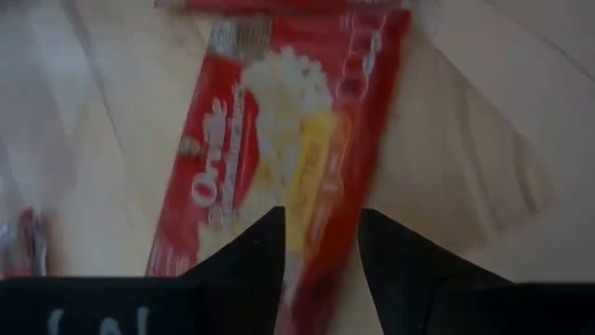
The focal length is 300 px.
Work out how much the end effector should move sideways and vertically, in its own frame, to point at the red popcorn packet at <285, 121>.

left: 0.7in, up: 1.1in

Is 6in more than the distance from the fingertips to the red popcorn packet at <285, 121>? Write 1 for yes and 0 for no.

1

